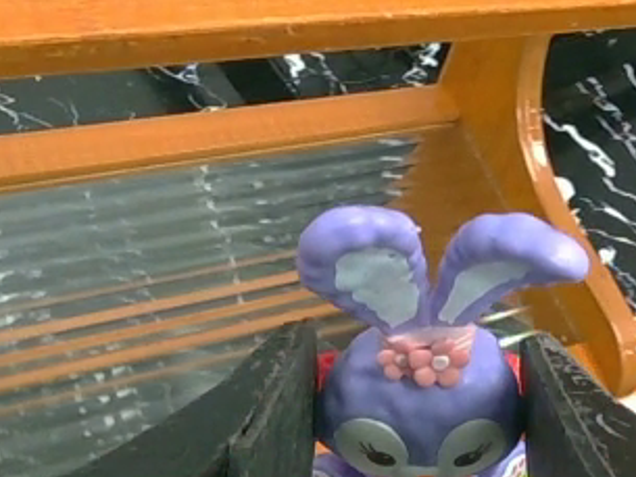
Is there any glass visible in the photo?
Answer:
Yes, a ribbed, see-through glass-like panel is set in the wooden furniture.
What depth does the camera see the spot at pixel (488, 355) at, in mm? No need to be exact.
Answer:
128mm
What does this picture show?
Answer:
A purple bunny figure with upright ears and pink flowers on its head is between two dark gripper fingers, in front of orange-brown wooden furniture with a see-through panel and a black surface with white veins.
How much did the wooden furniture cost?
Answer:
The photo doesn't show a price, so I can't tell how much it cost.
